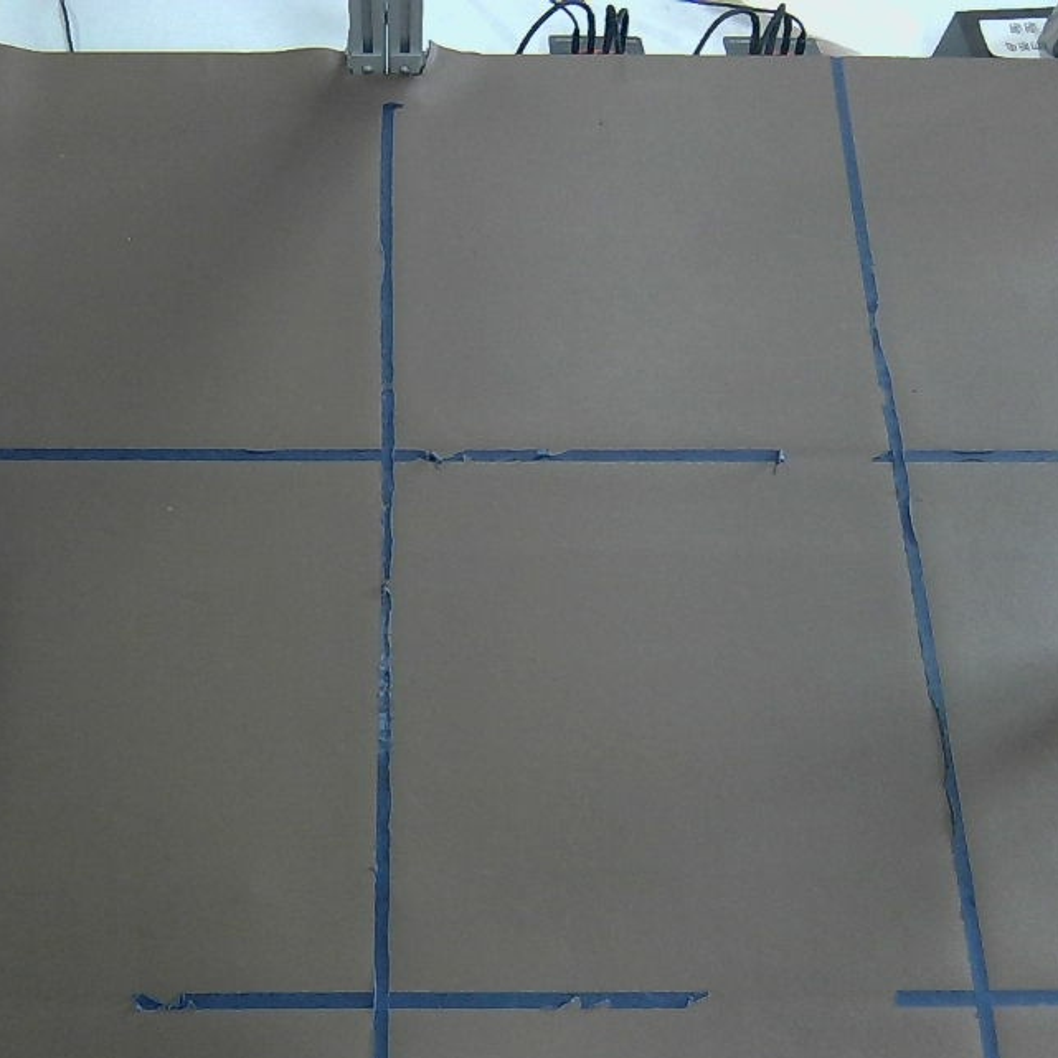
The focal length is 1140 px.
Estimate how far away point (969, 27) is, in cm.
110.0
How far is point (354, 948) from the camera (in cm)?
76.5
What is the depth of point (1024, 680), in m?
0.83
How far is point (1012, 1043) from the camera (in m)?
0.75
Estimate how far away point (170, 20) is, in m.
1.19
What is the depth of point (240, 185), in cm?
98.0
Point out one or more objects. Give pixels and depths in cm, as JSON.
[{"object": "aluminium frame post", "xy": [385, 37], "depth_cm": 99.4}]
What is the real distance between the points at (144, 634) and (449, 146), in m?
0.51
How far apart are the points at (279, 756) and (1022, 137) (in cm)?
84.6
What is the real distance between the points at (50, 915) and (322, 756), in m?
0.21
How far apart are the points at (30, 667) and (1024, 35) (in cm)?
107.3
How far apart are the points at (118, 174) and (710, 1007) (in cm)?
81.2
